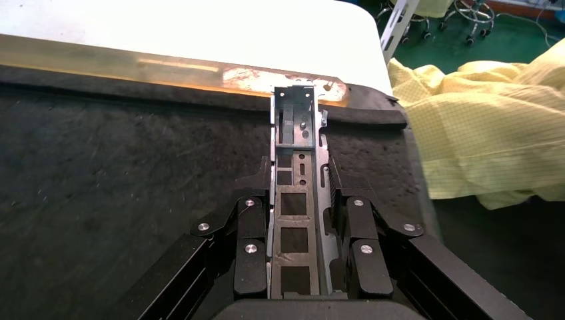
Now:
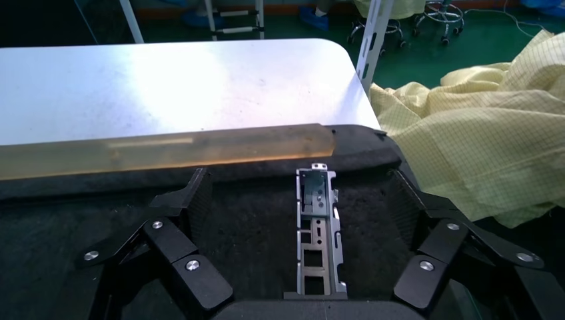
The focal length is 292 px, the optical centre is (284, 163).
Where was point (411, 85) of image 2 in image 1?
[428, 68]
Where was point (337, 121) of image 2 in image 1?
[354, 81]
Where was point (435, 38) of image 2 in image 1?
[460, 36]
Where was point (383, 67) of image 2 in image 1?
[402, 54]
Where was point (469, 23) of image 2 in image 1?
[498, 27]
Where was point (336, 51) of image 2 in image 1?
[365, 16]
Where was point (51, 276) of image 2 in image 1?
[80, 159]
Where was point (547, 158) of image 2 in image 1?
[538, 149]
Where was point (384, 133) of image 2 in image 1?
[396, 100]
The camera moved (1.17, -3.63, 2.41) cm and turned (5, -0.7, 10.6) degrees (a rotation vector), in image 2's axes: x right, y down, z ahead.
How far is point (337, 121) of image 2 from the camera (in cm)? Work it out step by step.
Same point in image 1: (354, 81)
Lens distortion: small
Without the rotation = (354, 81) rotated by (-5, 0.7, -10.6) degrees = (343, 96)
Parallax in y = 96 - 121 = -25 px
Pixels from centre = 96 - 163 = -67 px
Depth = (focal length * move down - pixels from centre * move ahead) / parallax = (292 * (-3.63) - (-67) * 2.41) / (-25) = (-1059.96 - (-161.47)) / (-25) = -898.49 / (-25) = 35.9 cm
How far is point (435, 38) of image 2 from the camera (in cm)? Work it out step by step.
Same point in image 1: (460, 36)
Lens distortion: small
Without the rotation = (460, 36) rotated by (-5, 0.7, -10.6) degrees = (435, 35)
Parallax in y = 35 - 38 = -3 px, too small to triangulate
Depth ≈ 218.7 cm
